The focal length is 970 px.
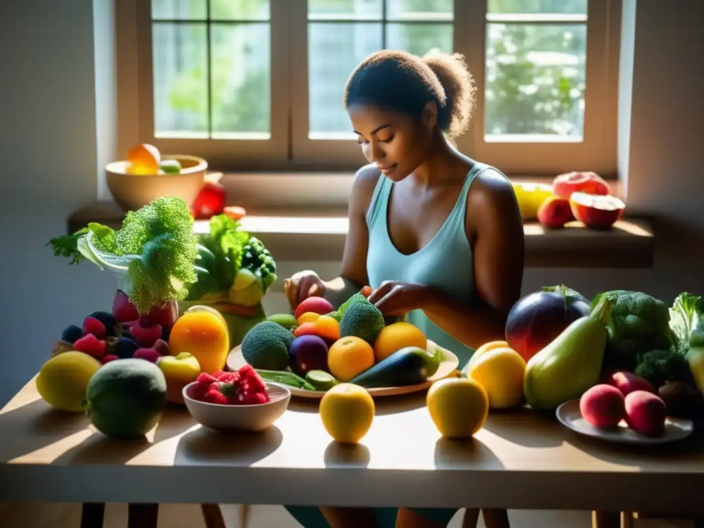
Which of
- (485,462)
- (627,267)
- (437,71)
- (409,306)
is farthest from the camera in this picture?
(627,267)

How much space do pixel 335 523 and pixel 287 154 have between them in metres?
1.69

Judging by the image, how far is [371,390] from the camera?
1406 mm

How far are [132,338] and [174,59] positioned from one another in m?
1.72

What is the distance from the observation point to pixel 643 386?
1.31m

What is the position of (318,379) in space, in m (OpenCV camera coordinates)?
(-0.05, 0.17, 1.42)

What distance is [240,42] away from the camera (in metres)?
3.04

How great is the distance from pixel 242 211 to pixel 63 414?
59.2 inches

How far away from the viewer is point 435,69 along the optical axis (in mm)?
1969

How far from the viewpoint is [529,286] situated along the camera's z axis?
2875mm

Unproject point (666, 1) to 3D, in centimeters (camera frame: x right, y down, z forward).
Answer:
(90, -75, 276)

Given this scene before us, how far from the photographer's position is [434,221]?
2.00 meters

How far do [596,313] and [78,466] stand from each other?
0.74 m

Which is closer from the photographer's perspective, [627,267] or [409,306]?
[409,306]

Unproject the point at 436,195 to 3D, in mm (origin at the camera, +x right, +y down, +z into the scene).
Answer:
(175, -142, 2006)

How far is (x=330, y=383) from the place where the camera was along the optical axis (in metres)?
1.43

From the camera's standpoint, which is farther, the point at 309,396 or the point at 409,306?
the point at 409,306

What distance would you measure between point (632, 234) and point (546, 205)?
247 millimetres

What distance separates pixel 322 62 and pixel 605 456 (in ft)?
6.78

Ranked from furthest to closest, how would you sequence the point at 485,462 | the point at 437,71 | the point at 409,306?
the point at 437,71
the point at 409,306
the point at 485,462

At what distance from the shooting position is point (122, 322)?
5.30 ft

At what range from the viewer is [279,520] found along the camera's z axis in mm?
2676

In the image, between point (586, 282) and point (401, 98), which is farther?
point (586, 282)
